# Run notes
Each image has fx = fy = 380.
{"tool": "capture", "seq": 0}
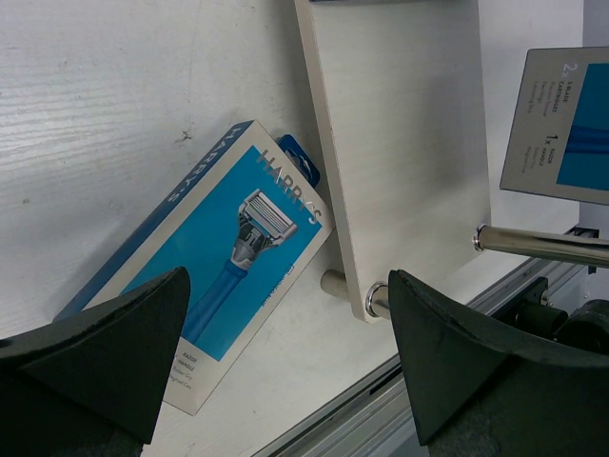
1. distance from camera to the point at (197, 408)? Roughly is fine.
Around 0.27 metres.
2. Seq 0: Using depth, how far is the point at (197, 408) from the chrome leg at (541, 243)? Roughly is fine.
My estimate is 0.33 metres.
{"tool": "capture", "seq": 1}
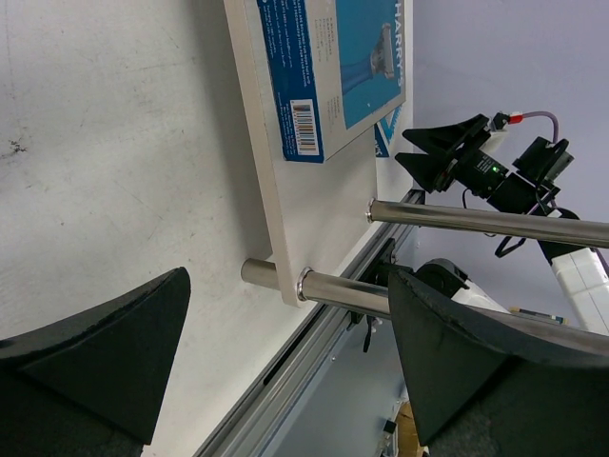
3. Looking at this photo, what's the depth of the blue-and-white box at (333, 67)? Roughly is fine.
Depth: 0.26 metres.
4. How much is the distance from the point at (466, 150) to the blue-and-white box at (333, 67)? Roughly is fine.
Estimated: 0.36 metres.
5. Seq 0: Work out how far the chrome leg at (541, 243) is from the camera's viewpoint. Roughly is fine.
The depth is 0.34 metres.
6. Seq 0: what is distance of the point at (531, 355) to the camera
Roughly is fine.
0.07 metres, roughly.
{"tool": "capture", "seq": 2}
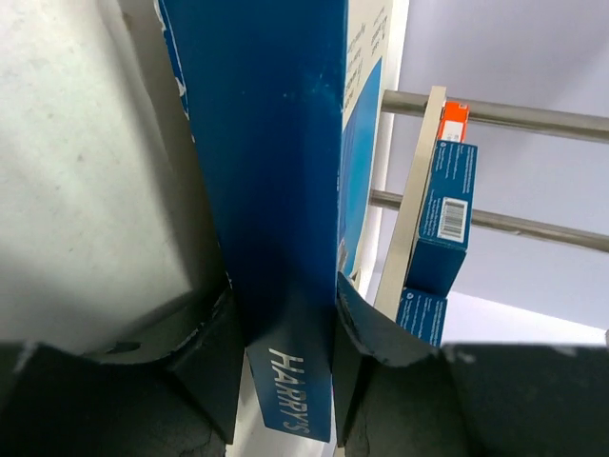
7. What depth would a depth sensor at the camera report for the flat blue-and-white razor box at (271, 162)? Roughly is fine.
0.08 metres.
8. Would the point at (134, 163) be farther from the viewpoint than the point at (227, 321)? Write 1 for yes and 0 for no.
0
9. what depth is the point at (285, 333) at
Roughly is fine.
0.13 metres, roughly.
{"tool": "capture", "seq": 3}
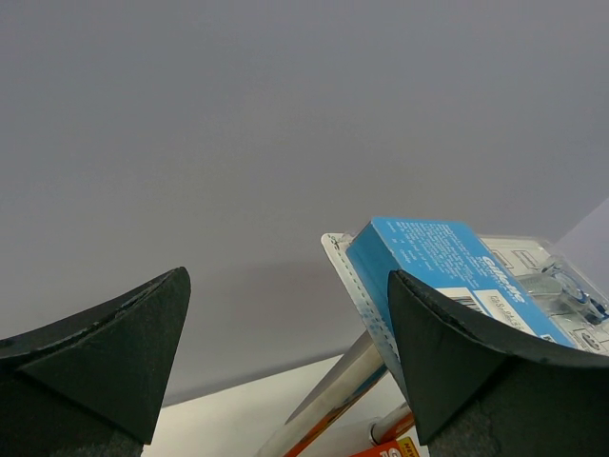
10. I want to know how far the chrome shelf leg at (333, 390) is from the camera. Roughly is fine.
0.23 metres or so.
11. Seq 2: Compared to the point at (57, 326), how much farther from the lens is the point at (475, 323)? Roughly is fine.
About 0.82 metres.
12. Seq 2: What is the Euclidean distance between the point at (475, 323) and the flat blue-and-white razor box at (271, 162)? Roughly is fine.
Roughly 0.94 metres in a straight line.
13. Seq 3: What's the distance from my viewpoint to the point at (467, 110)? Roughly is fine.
Estimated at 0.29 metres.
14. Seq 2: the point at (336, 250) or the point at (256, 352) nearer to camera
It looks like the point at (336, 250) is nearer.
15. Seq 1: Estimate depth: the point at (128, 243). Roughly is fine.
Estimated at 0.25 metres.
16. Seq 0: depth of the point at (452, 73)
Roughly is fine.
0.33 metres or so.
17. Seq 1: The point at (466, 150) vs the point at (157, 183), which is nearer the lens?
The point at (157, 183) is nearer.
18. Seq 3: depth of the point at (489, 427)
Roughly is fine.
Approximately 0.07 metres.
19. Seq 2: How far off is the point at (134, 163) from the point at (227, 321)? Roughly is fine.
Estimated: 0.05 metres.
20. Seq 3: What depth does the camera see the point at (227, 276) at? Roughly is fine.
The camera is 0.32 metres from the point at (227, 276).
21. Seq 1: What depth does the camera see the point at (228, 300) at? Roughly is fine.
Depth: 0.35 metres.
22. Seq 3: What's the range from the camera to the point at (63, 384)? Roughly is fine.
0.07 metres or so.
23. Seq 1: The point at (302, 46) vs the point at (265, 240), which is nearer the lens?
The point at (302, 46) is closer.
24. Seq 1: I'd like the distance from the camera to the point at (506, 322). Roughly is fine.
Somewhere near 0.24 metres.
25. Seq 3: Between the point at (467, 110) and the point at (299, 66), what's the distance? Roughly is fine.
Just about 0.16 metres.
